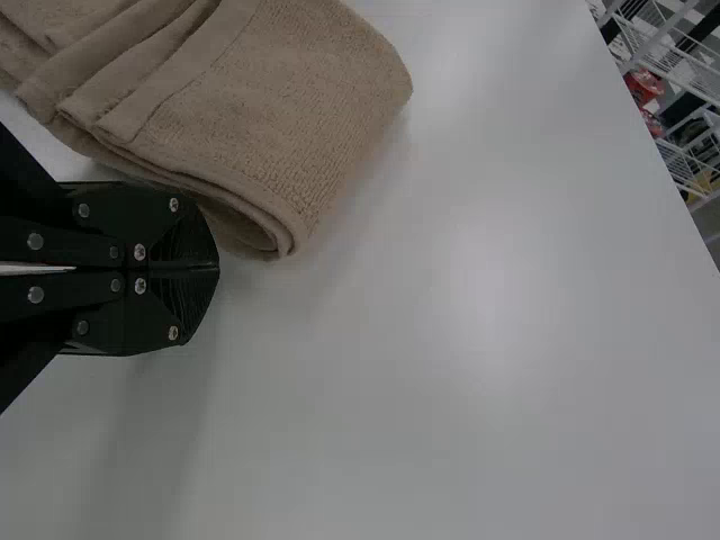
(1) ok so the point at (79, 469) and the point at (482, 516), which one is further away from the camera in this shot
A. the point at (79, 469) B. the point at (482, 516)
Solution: B.
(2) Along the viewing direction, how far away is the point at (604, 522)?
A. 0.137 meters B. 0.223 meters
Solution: B.
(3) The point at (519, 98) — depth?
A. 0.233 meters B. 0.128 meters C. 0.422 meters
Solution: C.
